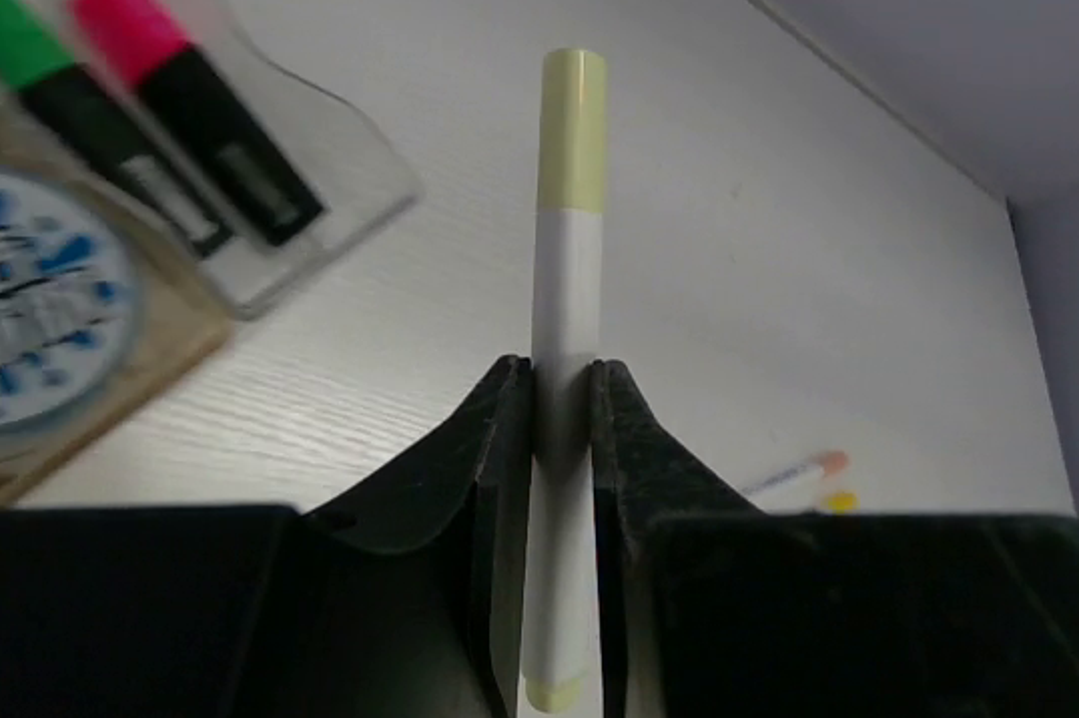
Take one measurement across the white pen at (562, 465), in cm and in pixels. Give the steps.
Real span ≈ 12.1 cm
Endpoints: (555, 711), (575, 51)
Span in pixels = √((575 - 555)² + (711 - 51)²) = 660 px
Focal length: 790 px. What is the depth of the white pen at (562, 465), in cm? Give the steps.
Distance = focal length × real span / span in pixels = 790 × 12.1 / 660 = 14.5 cm
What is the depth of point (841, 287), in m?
0.566
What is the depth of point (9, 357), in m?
0.169
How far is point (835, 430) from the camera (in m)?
0.497
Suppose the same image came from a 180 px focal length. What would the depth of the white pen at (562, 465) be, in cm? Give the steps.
Distance = focal length × real span / span in pixels = 180 × 12.1 / 660 = 3.3 cm
